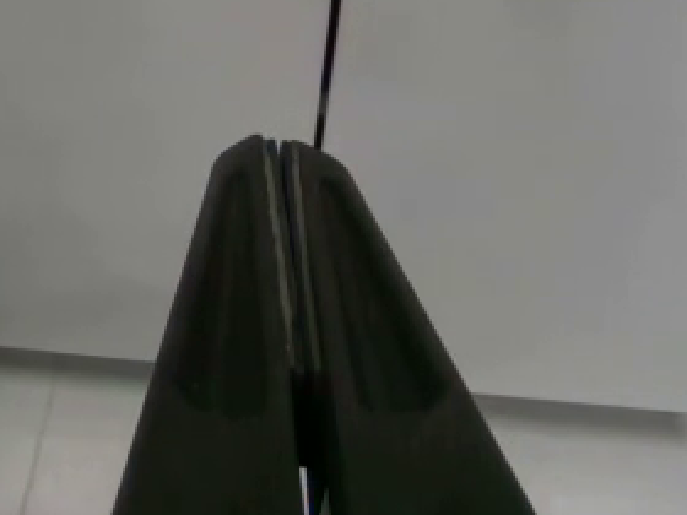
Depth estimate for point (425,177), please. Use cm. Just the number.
42.1
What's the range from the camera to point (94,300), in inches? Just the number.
21.7
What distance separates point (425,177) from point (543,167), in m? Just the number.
0.057
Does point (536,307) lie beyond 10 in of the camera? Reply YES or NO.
YES
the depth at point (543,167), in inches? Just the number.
16.3
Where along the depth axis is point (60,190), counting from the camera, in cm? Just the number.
43.5
